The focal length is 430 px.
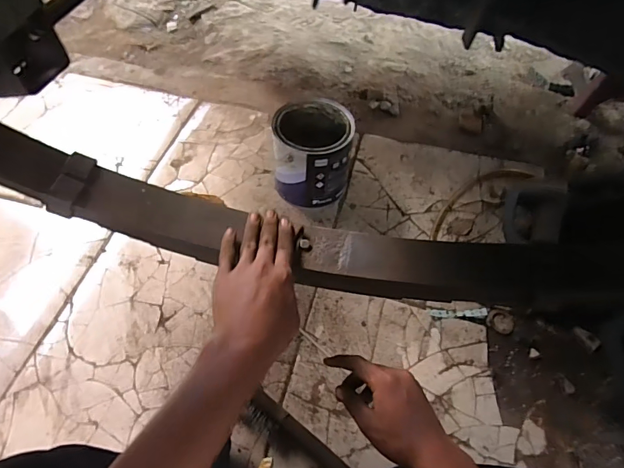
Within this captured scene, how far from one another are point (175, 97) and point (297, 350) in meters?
0.67

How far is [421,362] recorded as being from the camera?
678 mm

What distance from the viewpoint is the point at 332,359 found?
52.5 cm

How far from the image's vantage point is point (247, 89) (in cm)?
103.1

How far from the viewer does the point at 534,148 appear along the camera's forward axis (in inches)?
36.22

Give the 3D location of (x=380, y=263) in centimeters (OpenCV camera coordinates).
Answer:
(8.1, 3.5, 50.4)

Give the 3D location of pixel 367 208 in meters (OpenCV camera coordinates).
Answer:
(0.111, -0.050, 0.852)

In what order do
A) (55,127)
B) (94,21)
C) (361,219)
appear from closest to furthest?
1. (361,219)
2. (55,127)
3. (94,21)

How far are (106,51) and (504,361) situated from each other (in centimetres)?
114.5

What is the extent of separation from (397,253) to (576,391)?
16.02 inches

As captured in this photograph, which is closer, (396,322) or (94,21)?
(396,322)

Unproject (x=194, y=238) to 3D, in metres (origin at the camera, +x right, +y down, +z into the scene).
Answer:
(-0.135, 0.005, 0.489)

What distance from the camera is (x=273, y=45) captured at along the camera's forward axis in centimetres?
110.3

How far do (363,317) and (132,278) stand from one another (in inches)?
16.00

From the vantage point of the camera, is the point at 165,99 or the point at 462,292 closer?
the point at 462,292

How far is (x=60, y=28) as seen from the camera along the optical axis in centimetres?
110.8

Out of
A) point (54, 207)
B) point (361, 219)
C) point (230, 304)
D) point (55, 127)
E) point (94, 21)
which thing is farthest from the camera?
point (94, 21)

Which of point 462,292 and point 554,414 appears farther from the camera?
point 554,414

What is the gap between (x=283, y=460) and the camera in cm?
59.0

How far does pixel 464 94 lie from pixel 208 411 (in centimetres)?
94.9

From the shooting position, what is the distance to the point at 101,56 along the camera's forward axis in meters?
1.07

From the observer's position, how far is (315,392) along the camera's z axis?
64.8 cm

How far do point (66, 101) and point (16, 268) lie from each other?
0.45m
